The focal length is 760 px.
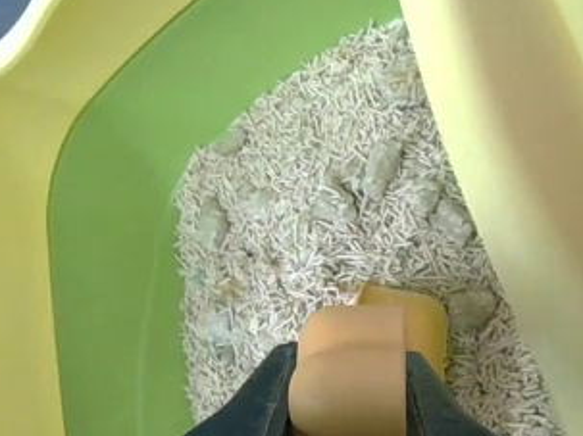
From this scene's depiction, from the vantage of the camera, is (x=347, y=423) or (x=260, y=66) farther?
(x=260, y=66)

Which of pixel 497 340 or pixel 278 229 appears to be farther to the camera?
pixel 278 229

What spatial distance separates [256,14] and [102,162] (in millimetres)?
113

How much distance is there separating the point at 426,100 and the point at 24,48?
16.2cm

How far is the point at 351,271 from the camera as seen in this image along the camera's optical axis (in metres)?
0.326

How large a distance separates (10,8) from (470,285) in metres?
0.471

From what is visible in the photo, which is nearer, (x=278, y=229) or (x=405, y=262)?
(x=405, y=262)

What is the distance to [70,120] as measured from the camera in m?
0.373

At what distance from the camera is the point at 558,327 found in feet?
0.511

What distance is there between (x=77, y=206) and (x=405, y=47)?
178 mm

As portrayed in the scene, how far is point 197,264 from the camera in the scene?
399 mm

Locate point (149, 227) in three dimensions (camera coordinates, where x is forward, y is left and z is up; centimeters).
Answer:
(41.3, 7.5, -0.6)

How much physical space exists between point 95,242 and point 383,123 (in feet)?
0.520

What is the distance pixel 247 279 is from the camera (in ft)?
1.187

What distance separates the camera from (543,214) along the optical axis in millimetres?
159

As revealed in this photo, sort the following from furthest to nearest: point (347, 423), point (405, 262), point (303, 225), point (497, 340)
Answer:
point (303, 225) > point (405, 262) > point (497, 340) > point (347, 423)

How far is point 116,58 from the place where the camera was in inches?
13.77

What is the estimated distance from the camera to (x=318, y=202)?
0.339 m

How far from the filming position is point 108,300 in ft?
1.263

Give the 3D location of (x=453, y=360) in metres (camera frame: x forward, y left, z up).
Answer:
(0.298, -0.065, -0.057)

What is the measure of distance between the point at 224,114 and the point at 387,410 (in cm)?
31.0

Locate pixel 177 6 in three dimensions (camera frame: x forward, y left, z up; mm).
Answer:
(332, 47, 89)

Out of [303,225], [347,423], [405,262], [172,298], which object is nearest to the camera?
[347,423]
